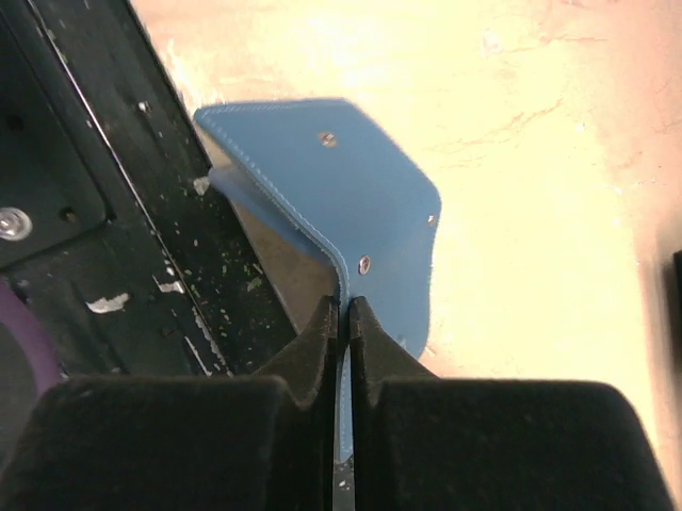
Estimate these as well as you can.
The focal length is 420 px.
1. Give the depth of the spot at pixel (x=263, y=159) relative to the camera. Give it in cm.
Roughly 14.6 centimetres from the viewpoint.
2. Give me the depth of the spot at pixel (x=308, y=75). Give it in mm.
215 millimetres, roughly.
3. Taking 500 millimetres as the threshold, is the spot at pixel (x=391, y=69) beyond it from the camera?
Nope.
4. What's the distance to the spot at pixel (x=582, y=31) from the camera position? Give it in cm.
Roughly 27.3 centimetres from the viewpoint.
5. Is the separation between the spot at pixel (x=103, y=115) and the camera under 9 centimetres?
Nope.
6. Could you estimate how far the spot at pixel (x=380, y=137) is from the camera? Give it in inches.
8.3 inches.
